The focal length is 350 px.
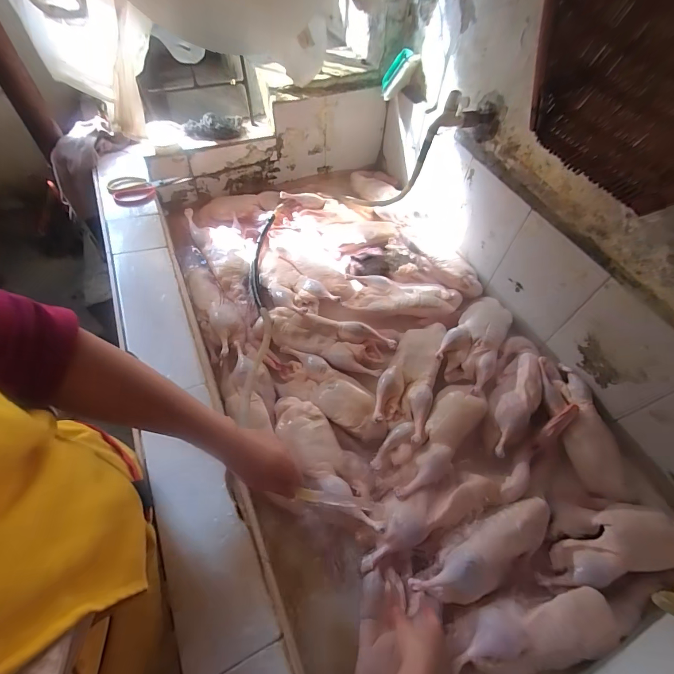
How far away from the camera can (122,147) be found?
2.737 ft

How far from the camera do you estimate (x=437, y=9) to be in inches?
31.73

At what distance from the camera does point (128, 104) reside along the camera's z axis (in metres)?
0.67

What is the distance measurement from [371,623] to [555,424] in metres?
0.48

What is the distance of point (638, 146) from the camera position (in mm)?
459

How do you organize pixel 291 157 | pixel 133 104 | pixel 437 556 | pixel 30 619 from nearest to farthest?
1. pixel 30 619
2. pixel 437 556
3. pixel 133 104
4. pixel 291 157

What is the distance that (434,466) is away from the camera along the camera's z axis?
624mm

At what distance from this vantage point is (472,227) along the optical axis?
887 millimetres

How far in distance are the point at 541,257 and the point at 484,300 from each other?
17.3 centimetres

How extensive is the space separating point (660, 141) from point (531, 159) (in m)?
0.28

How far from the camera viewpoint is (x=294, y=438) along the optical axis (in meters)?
0.64

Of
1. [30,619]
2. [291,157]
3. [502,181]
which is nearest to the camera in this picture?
[30,619]

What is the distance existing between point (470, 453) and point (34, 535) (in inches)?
24.48

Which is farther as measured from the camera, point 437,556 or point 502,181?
point 502,181

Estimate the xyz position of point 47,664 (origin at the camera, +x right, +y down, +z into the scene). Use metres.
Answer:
(-0.132, 0.150, 0.160)

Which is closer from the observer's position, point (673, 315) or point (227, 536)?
point (227, 536)

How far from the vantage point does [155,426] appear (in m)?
0.37

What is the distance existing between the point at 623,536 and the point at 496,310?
1.606 ft

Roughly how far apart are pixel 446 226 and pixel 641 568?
89.6cm

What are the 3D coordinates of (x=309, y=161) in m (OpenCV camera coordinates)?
(-0.082, -0.528, 1.058)

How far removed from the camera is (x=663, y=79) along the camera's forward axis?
0.45 meters

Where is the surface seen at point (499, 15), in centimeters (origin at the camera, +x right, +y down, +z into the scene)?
(30.7, -60.7, 66.2)
